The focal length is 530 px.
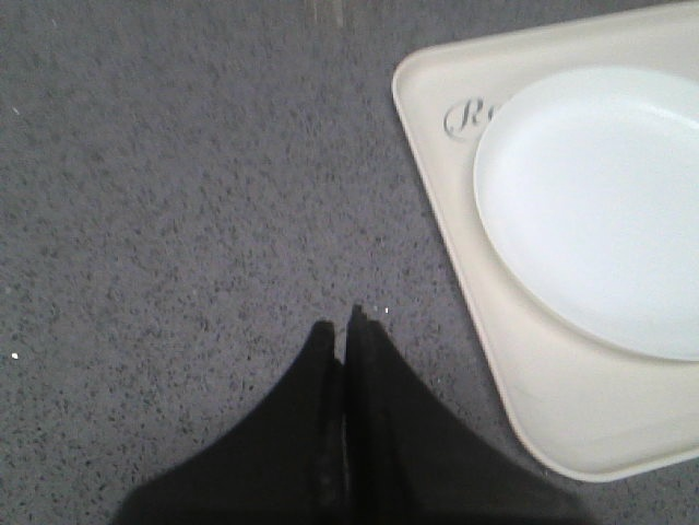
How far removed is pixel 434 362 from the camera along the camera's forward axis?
267 mm

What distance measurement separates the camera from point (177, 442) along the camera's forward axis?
9.76 inches

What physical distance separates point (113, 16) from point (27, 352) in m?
0.26

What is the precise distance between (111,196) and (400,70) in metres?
0.20

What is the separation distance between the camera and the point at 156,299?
0.934 ft

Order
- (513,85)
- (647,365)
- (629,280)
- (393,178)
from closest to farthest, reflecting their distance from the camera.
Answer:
(647,365), (629,280), (393,178), (513,85)

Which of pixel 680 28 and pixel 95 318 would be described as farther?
pixel 680 28

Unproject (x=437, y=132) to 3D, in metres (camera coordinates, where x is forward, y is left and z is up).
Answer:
(0.342, -0.055, 0.067)

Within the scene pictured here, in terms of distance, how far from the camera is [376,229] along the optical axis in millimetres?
308

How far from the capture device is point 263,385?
261 millimetres

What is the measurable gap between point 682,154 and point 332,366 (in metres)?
0.31

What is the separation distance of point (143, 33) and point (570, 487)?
0.39 metres

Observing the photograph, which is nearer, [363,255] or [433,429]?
[433,429]

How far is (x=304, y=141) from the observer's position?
0.34 m

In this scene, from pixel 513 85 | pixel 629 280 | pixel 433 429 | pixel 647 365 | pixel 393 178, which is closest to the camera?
pixel 433 429

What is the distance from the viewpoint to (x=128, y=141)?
0.34m

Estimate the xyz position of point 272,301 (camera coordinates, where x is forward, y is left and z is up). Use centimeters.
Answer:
(28.5, 4.1, -3.4)

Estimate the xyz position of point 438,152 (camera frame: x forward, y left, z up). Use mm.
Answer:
(334, -55, 53)

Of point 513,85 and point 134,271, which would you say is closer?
point 134,271

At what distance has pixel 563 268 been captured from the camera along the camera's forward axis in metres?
0.29

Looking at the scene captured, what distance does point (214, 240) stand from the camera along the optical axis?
304mm

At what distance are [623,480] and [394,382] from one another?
204 millimetres

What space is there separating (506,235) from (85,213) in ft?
0.79
